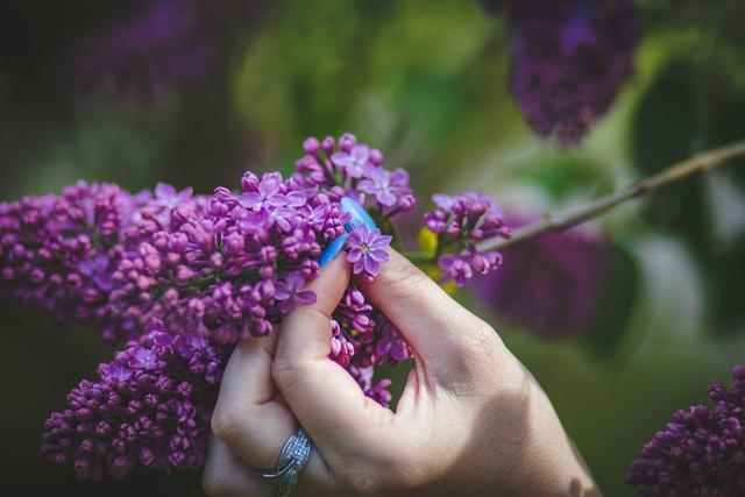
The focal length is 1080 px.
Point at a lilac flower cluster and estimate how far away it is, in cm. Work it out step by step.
Position in the image: (228, 261)
Edges: (114, 314), (340, 210)
Size in the image = √((340 − 114)² + (314 − 210)²) = 249 px
Real size ≈ 6.6 cm
Distance = focal length × real size / size in the image = 1080 × 6.6 / 249 = 28.6 cm
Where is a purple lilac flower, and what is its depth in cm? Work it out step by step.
Position in the image: (140, 410)
Edges: (54, 461), (228, 349)
Size in the image = √((228 − 54)² + (461 − 349)²) = 207 px
Real size ≈ 5.7 cm
Distance = focal length × real size / size in the image = 1080 × 5.7 / 207 = 29.7 cm
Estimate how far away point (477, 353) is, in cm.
31.4
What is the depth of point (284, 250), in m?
0.287
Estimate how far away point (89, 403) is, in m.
0.293
